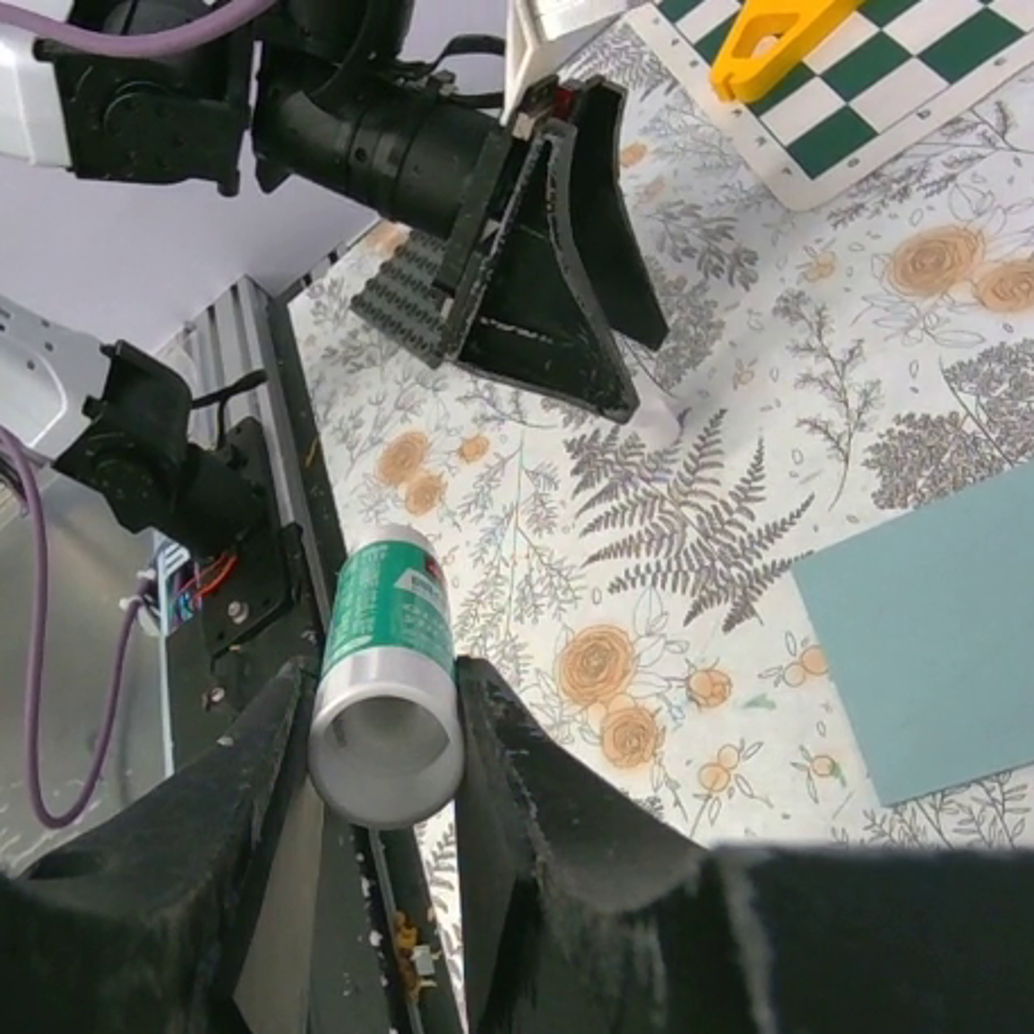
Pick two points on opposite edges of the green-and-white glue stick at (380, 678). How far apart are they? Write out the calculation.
Physical span ~ 1.7 cm
Edges: (320, 678), (453, 678)
Span in pixels = 453 - 320 = 133 px
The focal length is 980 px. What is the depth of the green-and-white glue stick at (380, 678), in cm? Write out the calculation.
Depth = focal length * physical span / span in pixels = 980 * 1.7 / 133 = 12.5 cm
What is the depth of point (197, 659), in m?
0.64
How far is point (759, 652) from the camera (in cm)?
40.1
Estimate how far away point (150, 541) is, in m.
0.76
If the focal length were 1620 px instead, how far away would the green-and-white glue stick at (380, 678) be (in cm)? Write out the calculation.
Depth = focal length * physical span / span in pixels = 1620 * 1.7 / 133 = 20.7 cm
